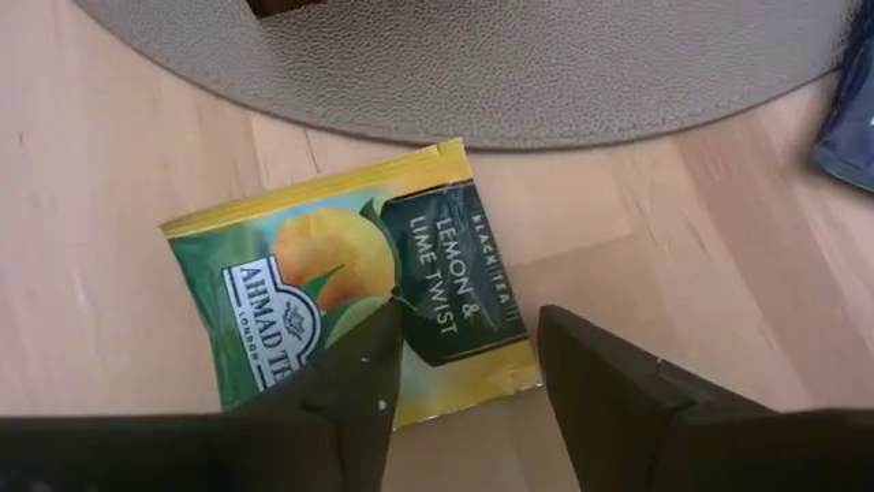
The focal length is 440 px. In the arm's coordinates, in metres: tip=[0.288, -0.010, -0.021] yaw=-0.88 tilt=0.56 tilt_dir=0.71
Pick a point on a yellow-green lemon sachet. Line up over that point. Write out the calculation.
Yellow-green lemon sachet: pixel (362, 301)
Where the gripper would land: (476, 323)
Offset right in the image ≈ -0.027 m
Offset up in the image ≈ 0.004 m
Image right, in the arm's axes = (cos(yaw), sin(yaw)) = (cos(-0.88), sin(-0.88)) = (0.637, -0.771)
Image up, in the arm's axes = (-sin(yaw), cos(yaw)) = (0.771, 0.637)
Move = offset right * image right + offset up * image up = -0.027 * (0.637, -0.771) + 0.004 * (0.771, 0.637) = (-0.014, 0.023) m
Goal = tip + move = (0.288, -0.010) + (-0.014, 0.023) = (0.274, 0.013) m
Distance to move = sqrt((-0.014)^2 + 0.023^2) = 0.027 m
Lined up before the move (within 0.02 m)? 0.027 >= 0.02, so no
